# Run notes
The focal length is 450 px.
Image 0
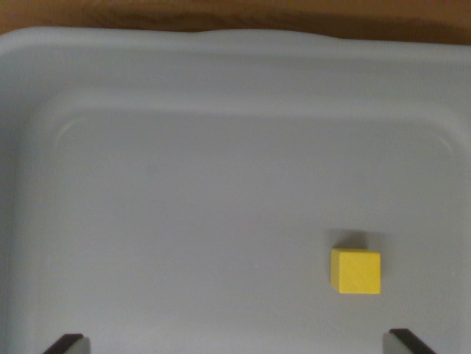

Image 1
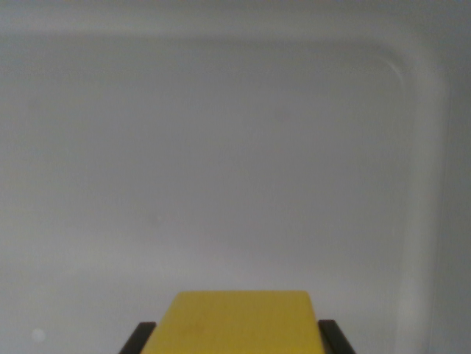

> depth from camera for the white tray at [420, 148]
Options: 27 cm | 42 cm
42 cm
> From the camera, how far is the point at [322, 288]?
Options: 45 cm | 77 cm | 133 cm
45 cm
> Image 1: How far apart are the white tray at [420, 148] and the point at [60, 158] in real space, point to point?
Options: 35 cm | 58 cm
35 cm
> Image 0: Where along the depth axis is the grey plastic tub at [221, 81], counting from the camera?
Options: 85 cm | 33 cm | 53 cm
53 cm
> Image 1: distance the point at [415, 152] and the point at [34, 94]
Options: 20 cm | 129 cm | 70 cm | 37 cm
37 cm
